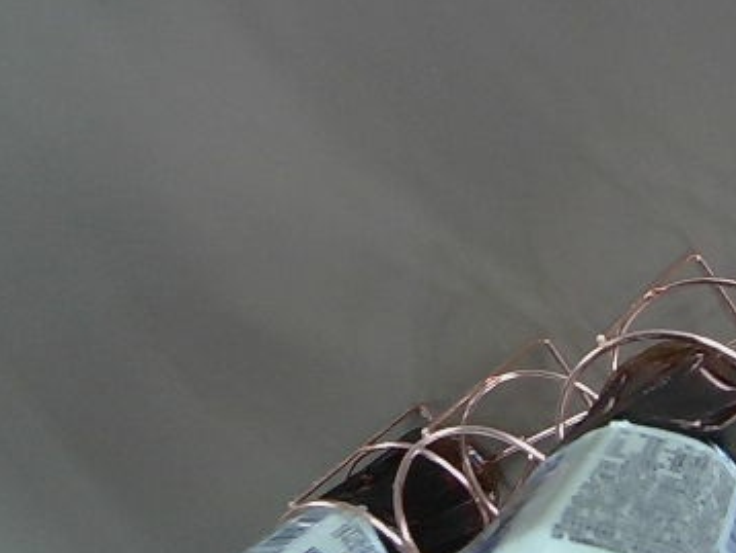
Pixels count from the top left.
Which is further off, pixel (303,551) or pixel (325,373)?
pixel (325,373)
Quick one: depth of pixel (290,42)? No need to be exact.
447 millimetres
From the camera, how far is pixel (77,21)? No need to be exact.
488 millimetres
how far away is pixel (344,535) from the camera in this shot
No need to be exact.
373 millimetres
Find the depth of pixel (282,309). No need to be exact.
514 millimetres
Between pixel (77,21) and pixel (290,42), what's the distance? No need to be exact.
119 millimetres
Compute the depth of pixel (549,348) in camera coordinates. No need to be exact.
458 millimetres
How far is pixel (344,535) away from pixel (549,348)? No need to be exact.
144 millimetres
